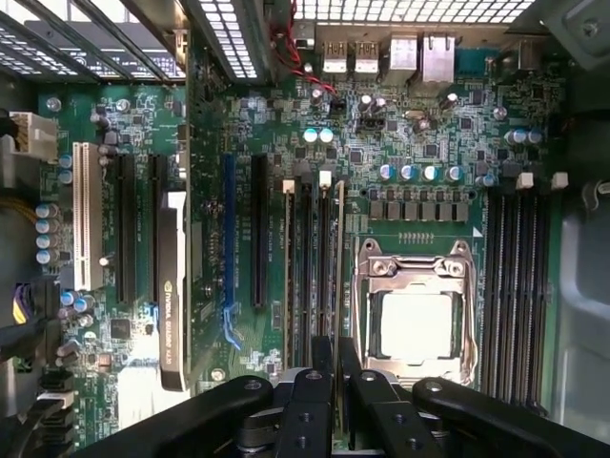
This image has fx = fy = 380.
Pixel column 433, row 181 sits 228 millimetres from the camera.
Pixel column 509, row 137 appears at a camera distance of 225 millimetres.
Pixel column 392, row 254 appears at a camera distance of 230 millimetres.
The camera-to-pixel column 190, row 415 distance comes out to 85 millimetres.
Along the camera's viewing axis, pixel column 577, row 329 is 219 millimetres out.
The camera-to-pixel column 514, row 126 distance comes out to 228 millimetres.
